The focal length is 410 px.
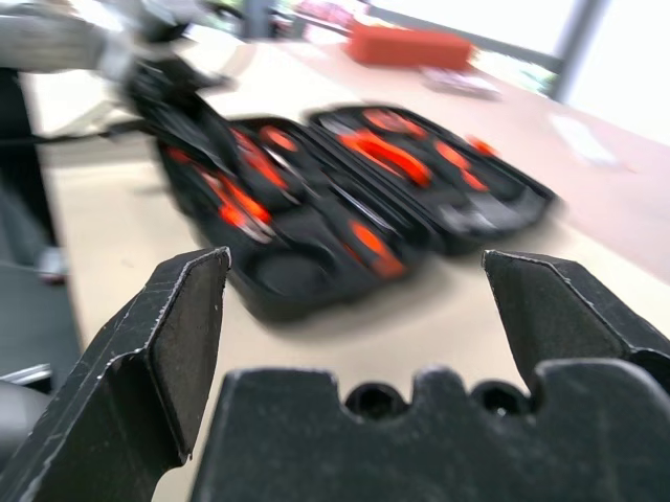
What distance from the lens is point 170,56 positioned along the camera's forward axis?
0.986ft

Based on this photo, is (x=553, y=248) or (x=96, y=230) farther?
(x=553, y=248)

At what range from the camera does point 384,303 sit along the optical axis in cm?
26.2

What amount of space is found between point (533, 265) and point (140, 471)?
0.077 m

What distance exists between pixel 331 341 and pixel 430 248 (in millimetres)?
98

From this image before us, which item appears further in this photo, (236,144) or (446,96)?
(446,96)

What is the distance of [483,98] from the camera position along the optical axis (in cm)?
68.7

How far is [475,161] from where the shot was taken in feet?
1.311

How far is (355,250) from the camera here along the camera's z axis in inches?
10.44

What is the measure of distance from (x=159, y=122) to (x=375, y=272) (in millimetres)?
198

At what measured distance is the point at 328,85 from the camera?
623 mm

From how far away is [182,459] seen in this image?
68 mm

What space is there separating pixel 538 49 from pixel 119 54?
937 mm

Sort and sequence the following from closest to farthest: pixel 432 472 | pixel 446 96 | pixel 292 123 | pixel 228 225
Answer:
pixel 432 472
pixel 228 225
pixel 292 123
pixel 446 96

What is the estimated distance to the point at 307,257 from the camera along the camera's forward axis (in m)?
0.258

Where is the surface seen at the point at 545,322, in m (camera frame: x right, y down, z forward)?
(0.040, 0.014, 0.077)

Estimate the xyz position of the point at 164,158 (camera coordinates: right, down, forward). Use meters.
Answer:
(-0.126, -0.068, 0.313)

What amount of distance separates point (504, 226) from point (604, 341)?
10.87 inches

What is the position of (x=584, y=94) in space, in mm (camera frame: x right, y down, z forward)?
(551, -332, 895)

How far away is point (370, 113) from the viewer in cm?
45.8

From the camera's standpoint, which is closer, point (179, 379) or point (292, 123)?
point (179, 379)

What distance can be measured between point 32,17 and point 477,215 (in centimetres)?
36.5

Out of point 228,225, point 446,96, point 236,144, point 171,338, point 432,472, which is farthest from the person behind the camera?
point 446,96
